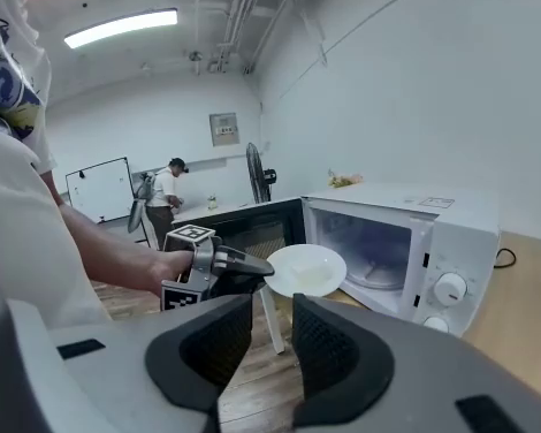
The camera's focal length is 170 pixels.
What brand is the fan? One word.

Unknown

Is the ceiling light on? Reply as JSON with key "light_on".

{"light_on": true}

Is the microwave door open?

Yes, the microwave door is open.

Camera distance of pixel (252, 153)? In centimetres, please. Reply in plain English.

The depth is 150 centimeters.

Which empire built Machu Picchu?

The Inca Empire

